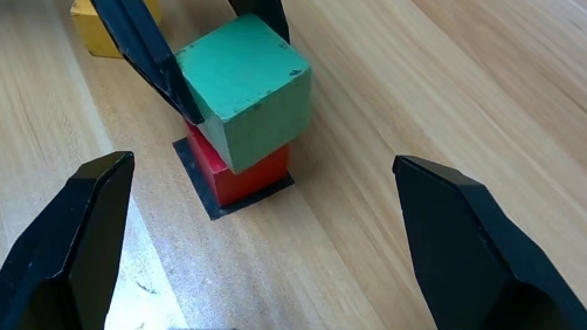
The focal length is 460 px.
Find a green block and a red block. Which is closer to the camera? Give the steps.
Green block: pixel (248, 80), depth ≈ 17.6 cm
Red block: pixel (229, 187), depth ≈ 23.1 cm
Comparison: 17.6 < 23.1
Closer to the camera: green block
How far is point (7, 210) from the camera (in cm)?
25.1
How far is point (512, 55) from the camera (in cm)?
27.9
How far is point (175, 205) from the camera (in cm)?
24.7
